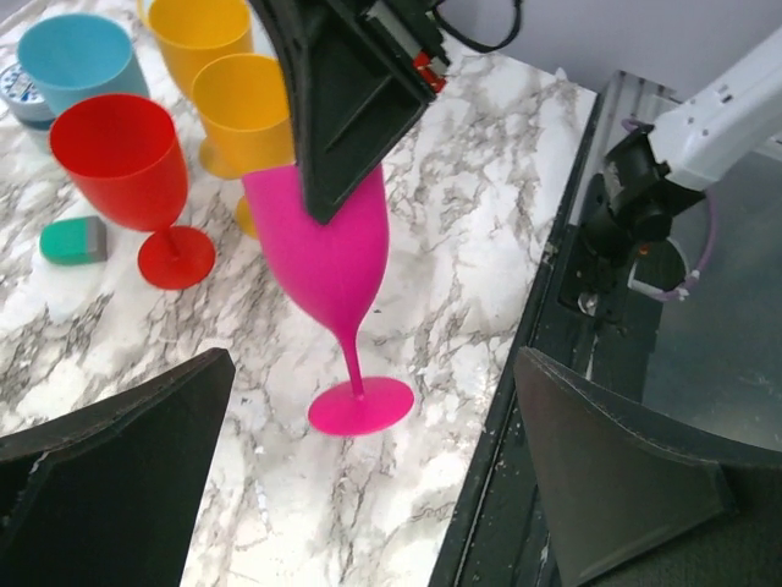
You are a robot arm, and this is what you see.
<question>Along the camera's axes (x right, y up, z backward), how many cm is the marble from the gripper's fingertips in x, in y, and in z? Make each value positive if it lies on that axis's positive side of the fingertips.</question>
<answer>(-6.5, -15.8, -25.5)</answer>
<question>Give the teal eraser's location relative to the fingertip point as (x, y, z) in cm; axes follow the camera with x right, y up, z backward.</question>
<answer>(-30.1, 7.5, -30.7)</answer>
